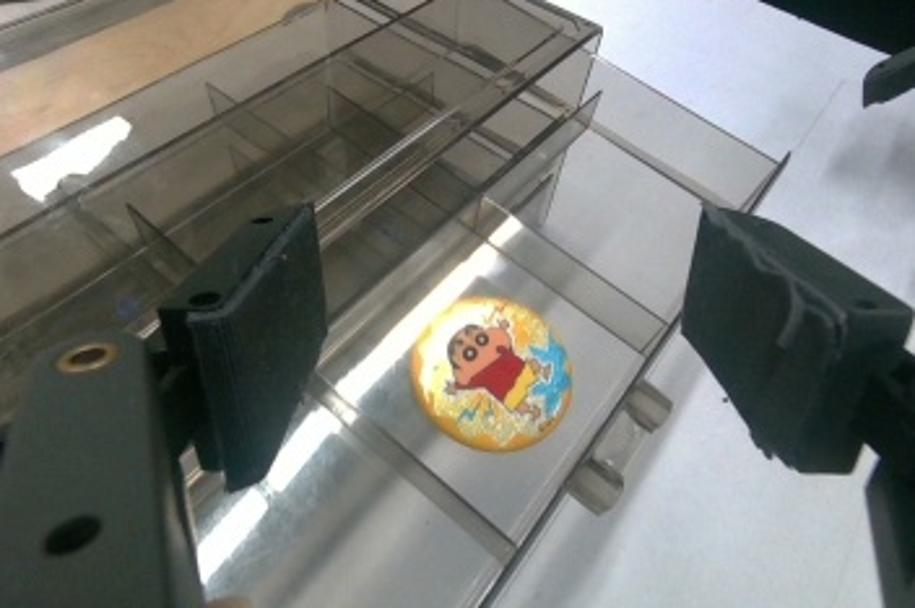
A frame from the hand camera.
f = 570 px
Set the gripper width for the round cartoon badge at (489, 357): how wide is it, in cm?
I'd say 4.2 cm.
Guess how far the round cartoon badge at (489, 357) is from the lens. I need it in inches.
It's roughly 6.0 in from the lens.
